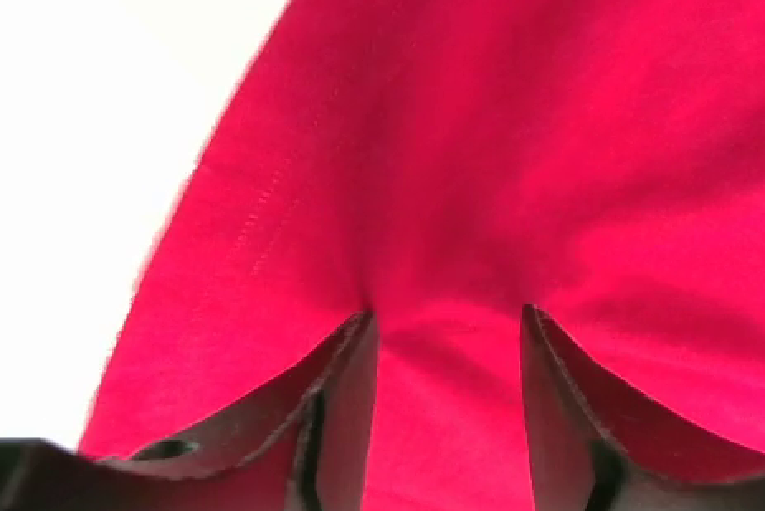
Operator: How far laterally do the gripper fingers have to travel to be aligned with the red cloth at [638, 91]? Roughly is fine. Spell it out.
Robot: right four centimetres
